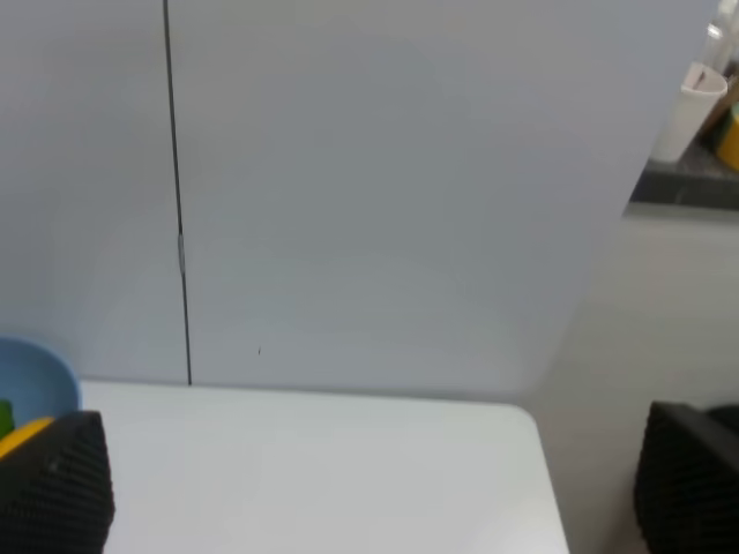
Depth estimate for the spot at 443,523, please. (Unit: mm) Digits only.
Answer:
680
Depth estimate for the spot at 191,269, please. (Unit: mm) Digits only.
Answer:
636
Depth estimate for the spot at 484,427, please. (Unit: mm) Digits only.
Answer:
771
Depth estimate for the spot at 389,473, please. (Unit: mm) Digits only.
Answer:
713
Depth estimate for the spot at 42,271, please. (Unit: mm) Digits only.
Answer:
637
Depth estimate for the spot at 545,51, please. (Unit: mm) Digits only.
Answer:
497
